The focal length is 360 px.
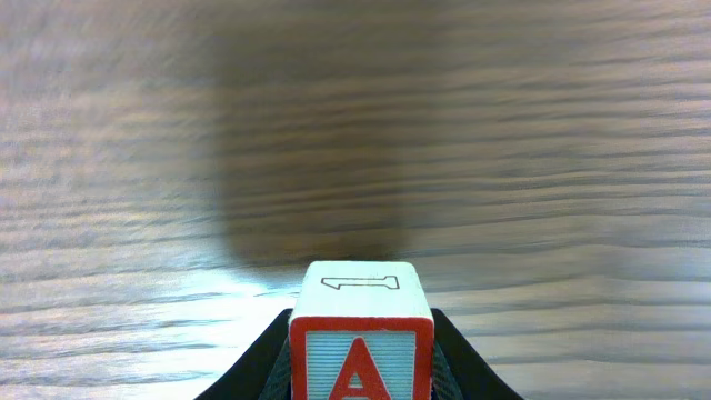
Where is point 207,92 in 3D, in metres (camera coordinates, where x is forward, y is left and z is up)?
(0.103, 0.043, 0.031)

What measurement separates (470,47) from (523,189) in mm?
47

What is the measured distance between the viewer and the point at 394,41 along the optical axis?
0.342 ft

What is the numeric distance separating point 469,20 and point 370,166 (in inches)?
2.02

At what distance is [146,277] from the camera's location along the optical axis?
0.366ft

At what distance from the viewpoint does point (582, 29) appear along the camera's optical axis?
0.108 m

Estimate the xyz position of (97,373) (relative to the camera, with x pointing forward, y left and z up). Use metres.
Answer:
(0.117, 0.085, -0.057)

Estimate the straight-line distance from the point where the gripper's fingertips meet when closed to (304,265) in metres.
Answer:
0.029

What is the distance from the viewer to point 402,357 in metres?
0.073

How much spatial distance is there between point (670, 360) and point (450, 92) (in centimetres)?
13.1

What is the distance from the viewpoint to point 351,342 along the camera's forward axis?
0.238ft

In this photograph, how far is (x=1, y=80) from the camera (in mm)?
98

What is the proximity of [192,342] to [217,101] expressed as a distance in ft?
0.254

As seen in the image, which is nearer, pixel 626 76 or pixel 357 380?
pixel 357 380

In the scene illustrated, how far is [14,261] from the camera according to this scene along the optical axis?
0.353 ft

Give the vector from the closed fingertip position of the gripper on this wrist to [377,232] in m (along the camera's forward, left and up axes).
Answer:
(0.020, -0.007, 0.023)

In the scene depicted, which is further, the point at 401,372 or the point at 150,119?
the point at 150,119

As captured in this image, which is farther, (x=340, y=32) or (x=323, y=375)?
(x=340, y=32)

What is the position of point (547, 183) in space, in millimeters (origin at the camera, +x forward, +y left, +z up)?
(116, -61, 5)

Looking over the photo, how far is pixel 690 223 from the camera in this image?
0.124 meters

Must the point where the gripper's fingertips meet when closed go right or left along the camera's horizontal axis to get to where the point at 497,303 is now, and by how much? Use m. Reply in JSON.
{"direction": "right", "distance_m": 0.049}

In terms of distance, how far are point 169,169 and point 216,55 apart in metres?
0.036

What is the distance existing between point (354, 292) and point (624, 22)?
11.4 cm

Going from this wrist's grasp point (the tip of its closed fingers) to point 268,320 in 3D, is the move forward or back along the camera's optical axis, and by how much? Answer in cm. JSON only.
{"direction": "forward", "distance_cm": 2.3}

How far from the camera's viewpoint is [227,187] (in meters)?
0.108
